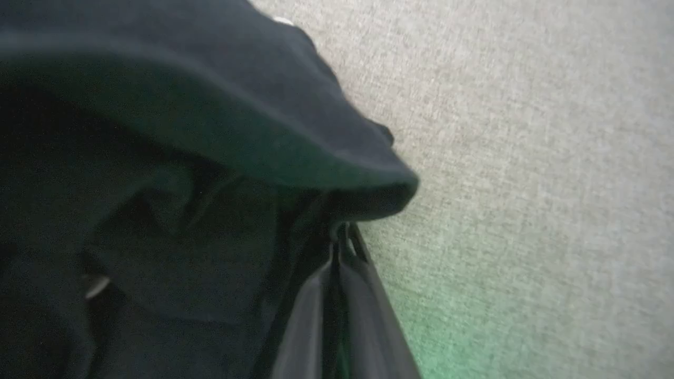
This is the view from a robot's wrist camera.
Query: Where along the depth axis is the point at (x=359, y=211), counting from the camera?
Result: 9.2 cm.
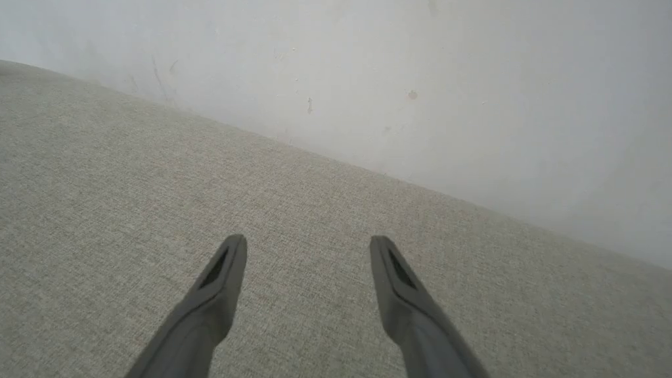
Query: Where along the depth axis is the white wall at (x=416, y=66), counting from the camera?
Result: 34.5 cm.
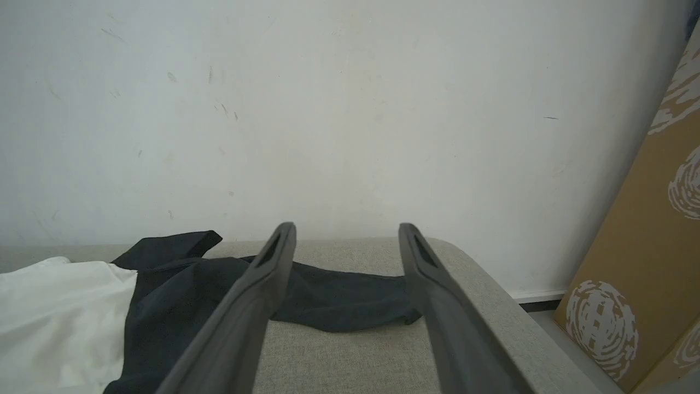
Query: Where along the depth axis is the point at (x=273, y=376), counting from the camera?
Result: 24.0 cm.
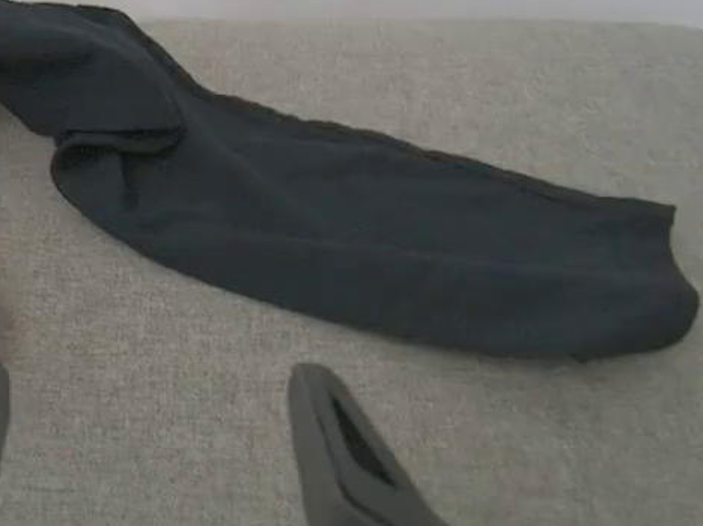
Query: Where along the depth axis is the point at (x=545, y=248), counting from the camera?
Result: 28.4 cm.
